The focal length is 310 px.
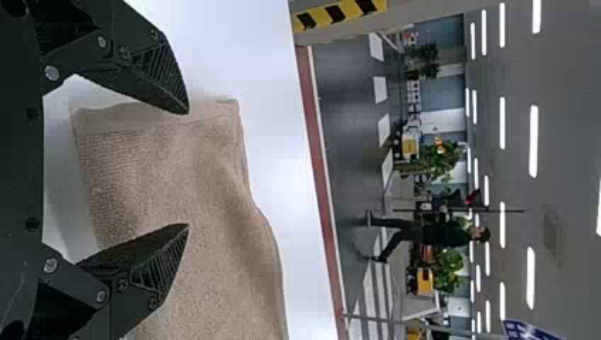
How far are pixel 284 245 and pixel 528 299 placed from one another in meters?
7.608

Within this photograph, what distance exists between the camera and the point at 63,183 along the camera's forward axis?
0.624 ft

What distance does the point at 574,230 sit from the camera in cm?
401.0

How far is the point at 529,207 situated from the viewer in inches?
228.80

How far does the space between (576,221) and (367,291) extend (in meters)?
2.913

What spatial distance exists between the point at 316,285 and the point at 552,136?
5574 millimetres

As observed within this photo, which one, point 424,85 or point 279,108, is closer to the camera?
point 279,108

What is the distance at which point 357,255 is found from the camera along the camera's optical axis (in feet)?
13.872

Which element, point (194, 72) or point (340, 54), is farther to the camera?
point (340, 54)

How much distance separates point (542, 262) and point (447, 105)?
9062 mm

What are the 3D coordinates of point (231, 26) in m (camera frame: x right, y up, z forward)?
(-0.074, 0.152, 0.326)

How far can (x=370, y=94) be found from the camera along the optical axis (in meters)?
5.803

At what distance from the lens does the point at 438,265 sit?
9823 millimetres

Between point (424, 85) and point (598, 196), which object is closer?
point (598, 196)

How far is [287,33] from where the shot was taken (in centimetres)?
44.8

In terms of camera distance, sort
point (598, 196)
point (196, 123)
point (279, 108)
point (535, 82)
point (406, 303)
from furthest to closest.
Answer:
point (406, 303), point (535, 82), point (598, 196), point (279, 108), point (196, 123)

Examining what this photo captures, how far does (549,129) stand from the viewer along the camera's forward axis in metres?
4.681

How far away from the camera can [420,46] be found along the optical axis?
42.128 ft

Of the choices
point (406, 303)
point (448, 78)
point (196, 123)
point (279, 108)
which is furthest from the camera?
point (448, 78)

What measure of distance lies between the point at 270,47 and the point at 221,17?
0.098 meters

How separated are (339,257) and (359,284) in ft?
3.330

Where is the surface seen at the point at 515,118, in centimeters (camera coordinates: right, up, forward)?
(451.2, 106.4, 639.8)

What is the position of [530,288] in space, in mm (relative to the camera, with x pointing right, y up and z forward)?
(4436, -2308, 5857)
